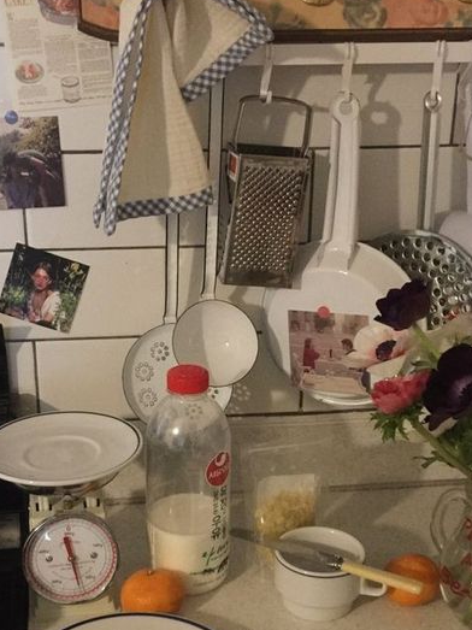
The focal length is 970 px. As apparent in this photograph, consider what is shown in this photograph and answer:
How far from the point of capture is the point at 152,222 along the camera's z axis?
1185 mm

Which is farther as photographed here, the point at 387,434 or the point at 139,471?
the point at 139,471

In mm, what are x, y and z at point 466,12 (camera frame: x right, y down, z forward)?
(255, -333, 1130)

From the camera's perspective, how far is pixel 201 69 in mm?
1061

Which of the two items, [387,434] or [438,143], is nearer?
[387,434]

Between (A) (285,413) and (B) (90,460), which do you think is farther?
(A) (285,413)

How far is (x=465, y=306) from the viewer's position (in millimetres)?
1171

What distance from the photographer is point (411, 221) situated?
1.24 metres

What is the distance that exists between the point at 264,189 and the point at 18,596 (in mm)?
533

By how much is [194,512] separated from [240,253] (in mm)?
305

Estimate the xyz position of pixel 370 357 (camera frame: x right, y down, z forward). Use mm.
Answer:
(134, 43, 974)

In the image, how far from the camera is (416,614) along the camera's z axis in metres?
1.05

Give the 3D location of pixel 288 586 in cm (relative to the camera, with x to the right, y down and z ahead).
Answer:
(6, 29, 103)

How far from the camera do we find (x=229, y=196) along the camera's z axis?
1.17 meters

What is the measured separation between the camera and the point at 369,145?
1.20 m

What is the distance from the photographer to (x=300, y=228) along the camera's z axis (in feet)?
3.96

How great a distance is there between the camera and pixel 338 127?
1.14m

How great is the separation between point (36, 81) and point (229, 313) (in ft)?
1.12

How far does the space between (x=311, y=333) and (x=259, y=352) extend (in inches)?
3.5

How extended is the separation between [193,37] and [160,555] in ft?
1.83

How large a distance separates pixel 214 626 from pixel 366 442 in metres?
0.38
